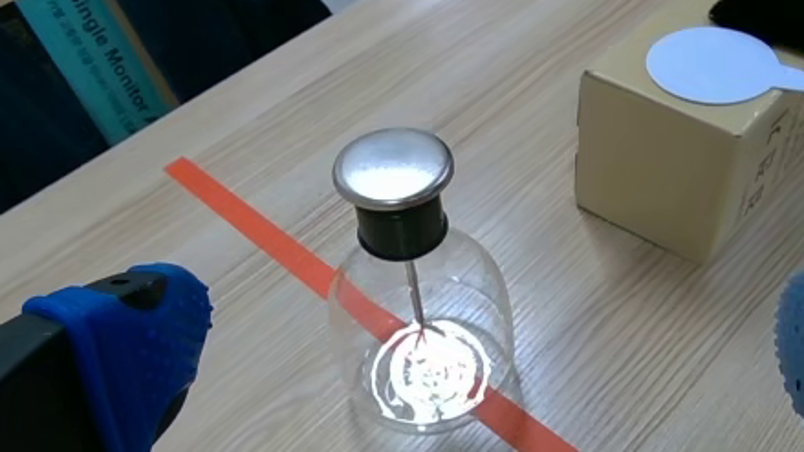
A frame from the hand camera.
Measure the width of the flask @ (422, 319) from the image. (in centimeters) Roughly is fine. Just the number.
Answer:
8
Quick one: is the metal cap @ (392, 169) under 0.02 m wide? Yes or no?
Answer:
No.
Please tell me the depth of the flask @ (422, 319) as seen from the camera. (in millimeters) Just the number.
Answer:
332
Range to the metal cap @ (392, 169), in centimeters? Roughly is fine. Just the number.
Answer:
29
